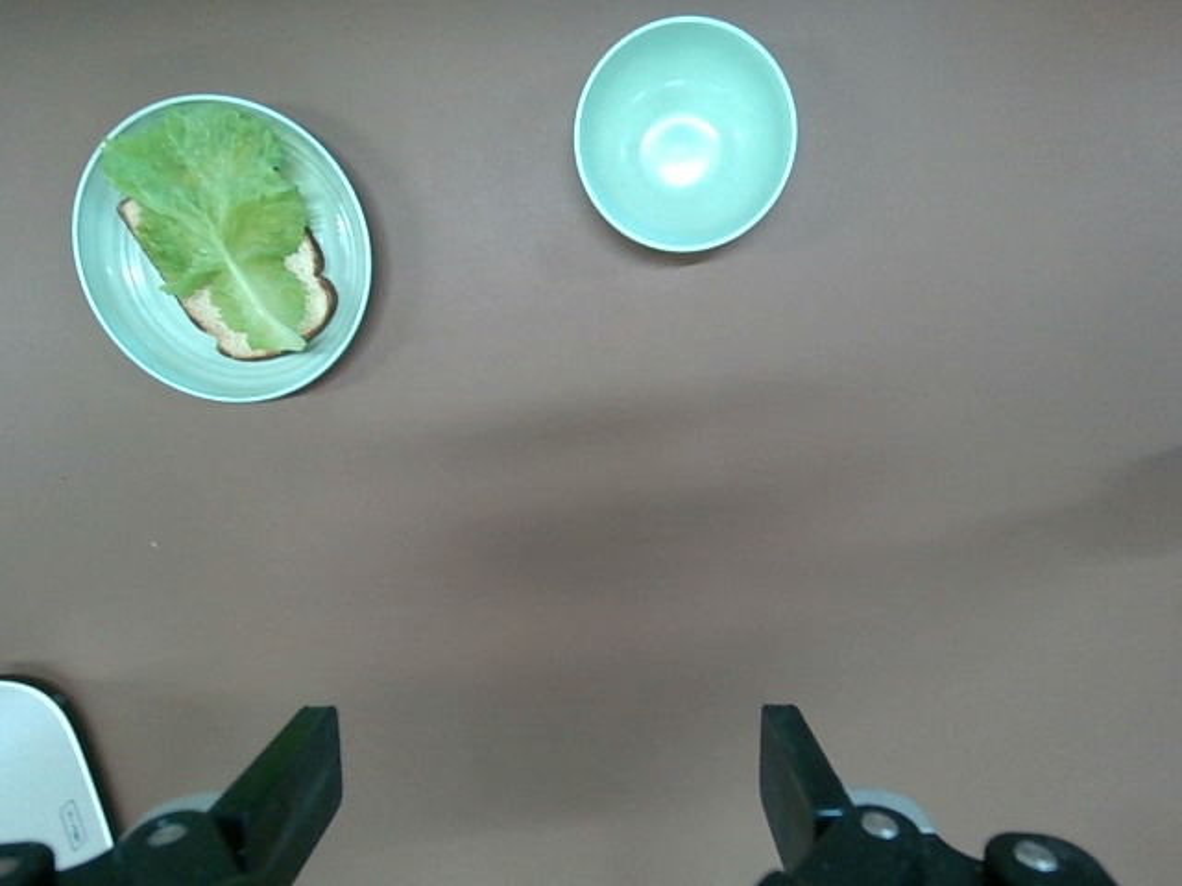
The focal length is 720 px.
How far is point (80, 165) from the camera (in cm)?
49.0
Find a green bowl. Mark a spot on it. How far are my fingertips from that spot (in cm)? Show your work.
Where the fingertips would meet: at (552, 721), depth ≈ 16.4 cm
Green bowl: at (687, 109), depth ≈ 46.3 cm
Forward = object depth − fingertip depth = 46.3 − 16.4 = 29.9 cm
Right of the fingertips ≈ 6.9 cm
Down from the fingertips ≈ -28.4 cm
Straight-line distance = √(forward² + right² + down²) = √(29.9² + 6.9² + (-28.4)²) = 41.8 cm
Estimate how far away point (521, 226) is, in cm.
49.5
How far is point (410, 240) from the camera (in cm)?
49.8
